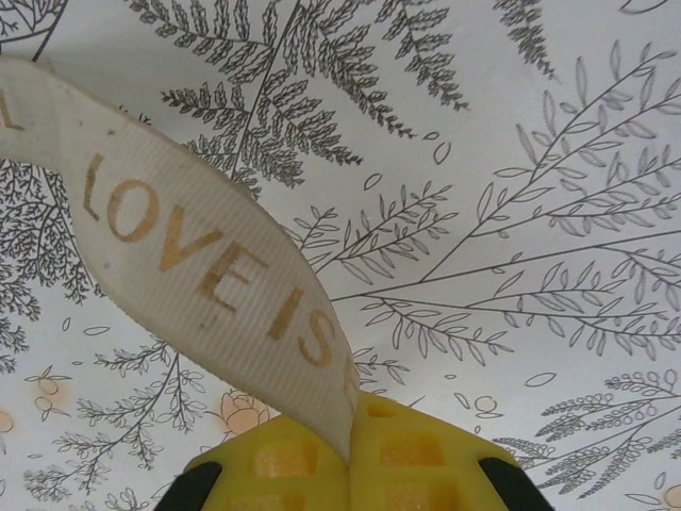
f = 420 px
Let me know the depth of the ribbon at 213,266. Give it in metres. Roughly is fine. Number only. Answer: 0.06
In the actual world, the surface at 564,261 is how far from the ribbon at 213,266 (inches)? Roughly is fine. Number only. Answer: 3
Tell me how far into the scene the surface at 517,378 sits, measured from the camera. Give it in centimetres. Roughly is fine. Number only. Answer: 11
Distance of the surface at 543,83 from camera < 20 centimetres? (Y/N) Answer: Y
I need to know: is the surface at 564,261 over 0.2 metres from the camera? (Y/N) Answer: N
